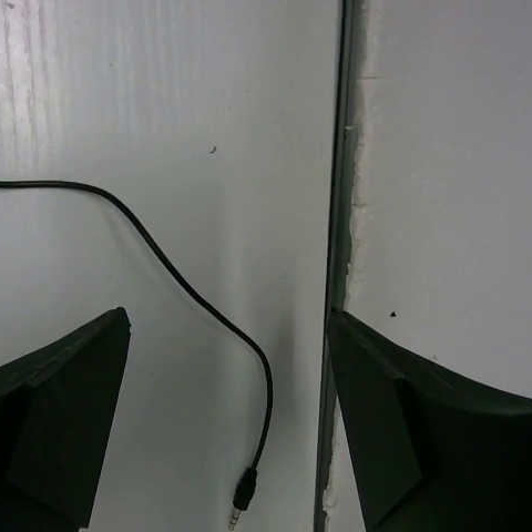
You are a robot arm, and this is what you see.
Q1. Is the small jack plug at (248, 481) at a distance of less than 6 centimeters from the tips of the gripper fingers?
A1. No.

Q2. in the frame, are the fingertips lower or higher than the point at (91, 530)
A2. Higher.

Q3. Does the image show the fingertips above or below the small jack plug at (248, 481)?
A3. Above.

